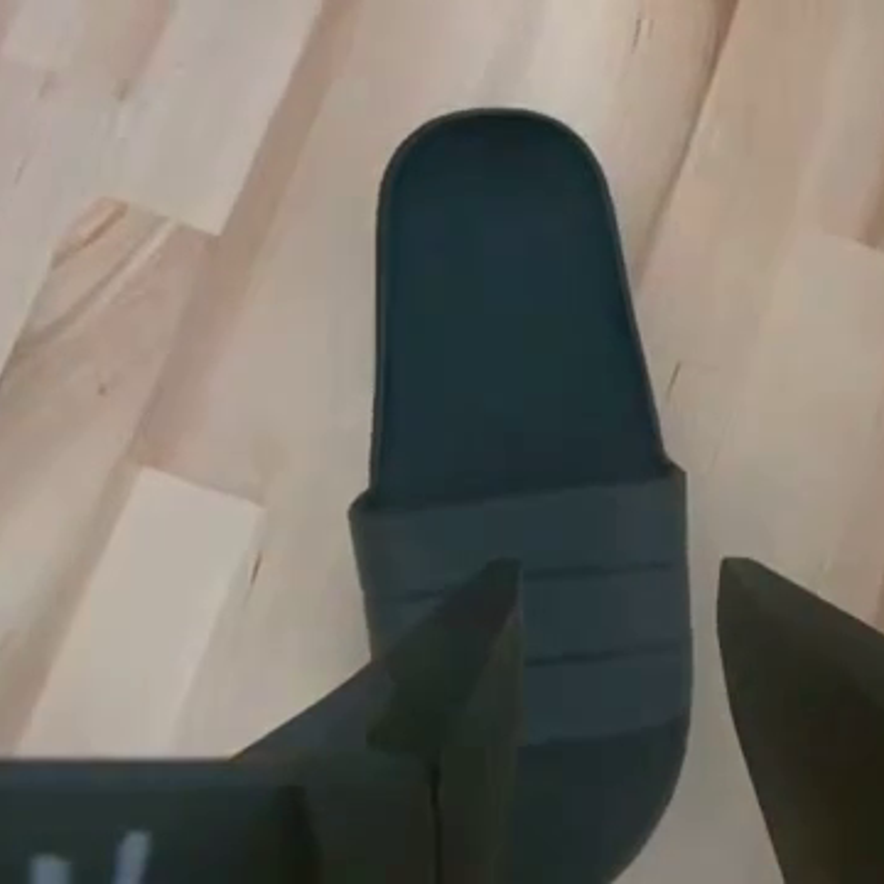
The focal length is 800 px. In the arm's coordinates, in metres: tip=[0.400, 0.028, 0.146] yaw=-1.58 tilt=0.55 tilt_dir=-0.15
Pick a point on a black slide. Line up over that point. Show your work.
Black slide: at (511, 443)
Spot straight below the gripper: (566, 587)
Offset right in the image ≈ -0.013 m
Offset up in the image ≈ 0.041 m
Image right, in the arm's axes = (cos(yaw), sin(yaw)) = (cos(-1.58), sin(-1.58)) = (-0.009, -1.000)
Image up, in the arm's axes = (-sin(yaw), cos(yaw)) = (1.000, -0.009)
Move = offset right · image right + offset up · image up = -0.013 · (-0.009, -1.000) + 0.041 · (1.000, -0.009) = (0.041, 0.013) m
Goal = tip + move = (0.400, 0.028) + (0.041, 0.013) = (0.441, 0.041) m
Distance to move = √(0.041² + 0.013²) = 0.043 m
Lined up before the move (within 0.02 m)? 0.043 ≥ 0.02, so no
